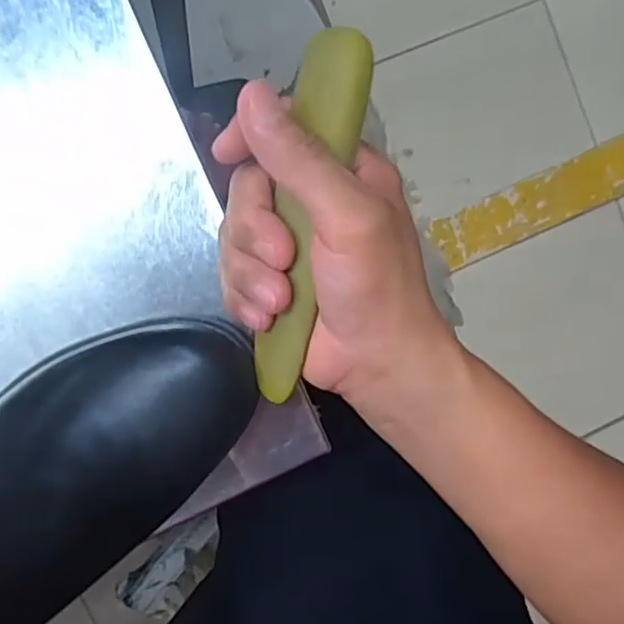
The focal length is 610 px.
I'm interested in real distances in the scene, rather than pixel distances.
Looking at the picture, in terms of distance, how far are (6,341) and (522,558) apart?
10.89 inches

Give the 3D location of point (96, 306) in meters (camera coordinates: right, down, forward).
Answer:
(-0.108, -0.003, 0.306)

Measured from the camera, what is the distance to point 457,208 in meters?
1.122

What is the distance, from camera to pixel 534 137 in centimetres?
115.1

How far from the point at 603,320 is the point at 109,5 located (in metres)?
1.129

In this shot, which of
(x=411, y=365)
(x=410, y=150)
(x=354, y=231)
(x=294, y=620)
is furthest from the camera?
(x=410, y=150)

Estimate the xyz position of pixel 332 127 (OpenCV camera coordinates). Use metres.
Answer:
(0.008, -0.074, 0.245)

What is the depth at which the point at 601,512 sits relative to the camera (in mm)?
282

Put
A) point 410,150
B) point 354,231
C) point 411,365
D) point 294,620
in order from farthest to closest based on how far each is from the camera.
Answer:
1. point 410,150
2. point 294,620
3. point 411,365
4. point 354,231

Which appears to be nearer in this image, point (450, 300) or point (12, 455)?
point (12, 455)

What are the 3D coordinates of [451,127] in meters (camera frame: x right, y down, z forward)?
(0.261, -0.344, 1.137)

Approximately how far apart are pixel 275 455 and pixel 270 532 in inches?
6.72

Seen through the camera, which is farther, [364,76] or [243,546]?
[243,546]

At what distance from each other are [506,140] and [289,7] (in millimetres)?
464

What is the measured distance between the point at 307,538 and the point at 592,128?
1.008 m

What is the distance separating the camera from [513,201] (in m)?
1.140

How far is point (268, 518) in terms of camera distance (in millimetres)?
467

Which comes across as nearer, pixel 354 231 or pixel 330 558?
pixel 354 231

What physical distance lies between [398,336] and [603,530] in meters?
0.139

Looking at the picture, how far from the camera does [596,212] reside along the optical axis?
1.154 meters

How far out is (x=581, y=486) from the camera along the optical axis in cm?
28.3

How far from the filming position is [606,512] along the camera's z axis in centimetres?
28.3

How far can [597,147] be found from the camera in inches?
45.17
